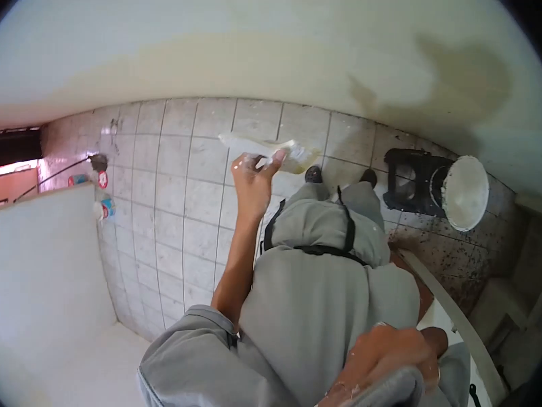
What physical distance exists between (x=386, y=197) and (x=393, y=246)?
1.155 ft

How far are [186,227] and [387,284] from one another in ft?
4.945

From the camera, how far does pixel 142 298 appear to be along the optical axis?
1.881m

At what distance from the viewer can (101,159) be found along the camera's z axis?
153.2cm

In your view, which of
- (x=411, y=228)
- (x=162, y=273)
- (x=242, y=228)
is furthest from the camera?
(x=162, y=273)

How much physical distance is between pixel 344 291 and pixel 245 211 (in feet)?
0.588

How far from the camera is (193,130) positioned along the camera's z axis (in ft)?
4.391

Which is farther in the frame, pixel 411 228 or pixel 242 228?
pixel 411 228

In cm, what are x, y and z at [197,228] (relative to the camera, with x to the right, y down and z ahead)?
(-55.8, 18.8, 150.7)

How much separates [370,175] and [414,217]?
461 mm

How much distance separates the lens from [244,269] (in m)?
0.325

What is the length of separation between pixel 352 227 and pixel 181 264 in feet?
5.259

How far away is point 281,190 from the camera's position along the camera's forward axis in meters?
1.302

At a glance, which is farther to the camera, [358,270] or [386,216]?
[386,216]

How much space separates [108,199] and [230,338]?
2.081 m

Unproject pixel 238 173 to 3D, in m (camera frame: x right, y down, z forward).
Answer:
(-0.045, -0.043, 0.289)

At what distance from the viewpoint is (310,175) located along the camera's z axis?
1223 mm

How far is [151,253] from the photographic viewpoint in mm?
1664

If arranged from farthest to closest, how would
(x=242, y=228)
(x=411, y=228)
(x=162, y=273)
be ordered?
(x=162, y=273) → (x=411, y=228) → (x=242, y=228)

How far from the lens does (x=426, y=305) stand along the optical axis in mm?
652

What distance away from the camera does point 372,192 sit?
729mm

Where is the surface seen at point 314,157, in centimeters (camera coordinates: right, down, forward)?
(7.6, -8.0, 34.9)
